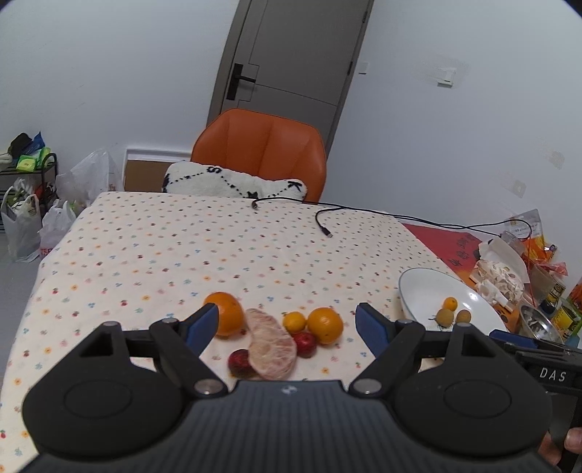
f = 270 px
The camera is separated from the peeled pale pink pomelo segment located at [271, 351] by 21.4 cm.
In this image, the depth of the large round orange located at [226, 313] is roughly 23.2 cm.
The distance separating the large round orange located at [226, 313] and the small yellow-orange kumquat located at [294, 321] is roughly 7.0 cm.
Measured from the camera, pixel [401, 370] is 6.7 cm away.
The small yellow-orange kumquat located at [294, 321] lies at roughly 26.2 cm from the camera.
